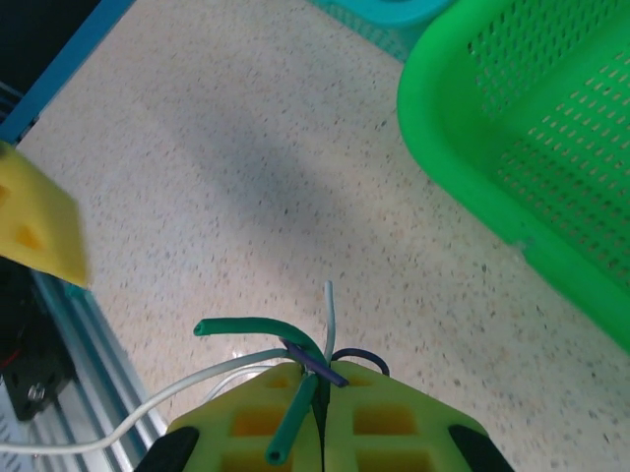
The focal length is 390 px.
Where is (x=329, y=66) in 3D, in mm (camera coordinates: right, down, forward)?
(11, -154, 339)

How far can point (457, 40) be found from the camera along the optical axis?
7.76 inches

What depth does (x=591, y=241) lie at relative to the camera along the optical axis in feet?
0.741

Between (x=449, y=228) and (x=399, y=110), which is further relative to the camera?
(x=449, y=228)

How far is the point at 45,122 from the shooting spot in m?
0.485

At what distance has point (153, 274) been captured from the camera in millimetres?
351

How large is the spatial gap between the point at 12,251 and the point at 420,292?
221mm

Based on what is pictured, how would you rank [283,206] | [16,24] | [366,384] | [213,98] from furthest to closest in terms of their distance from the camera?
[16,24] > [213,98] > [283,206] > [366,384]

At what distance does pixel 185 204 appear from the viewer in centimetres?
35.9

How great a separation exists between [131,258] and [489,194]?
32.4 cm

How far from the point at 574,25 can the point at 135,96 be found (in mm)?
413

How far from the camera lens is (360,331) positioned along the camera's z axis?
0.268 metres

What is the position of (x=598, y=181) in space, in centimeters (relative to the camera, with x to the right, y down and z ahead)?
(17.2, -3.6, 23.2)

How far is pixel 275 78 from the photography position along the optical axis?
360 mm

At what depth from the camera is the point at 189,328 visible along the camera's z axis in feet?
1.051

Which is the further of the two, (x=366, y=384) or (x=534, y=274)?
(x=534, y=274)

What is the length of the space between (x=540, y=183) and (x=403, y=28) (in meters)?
0.132
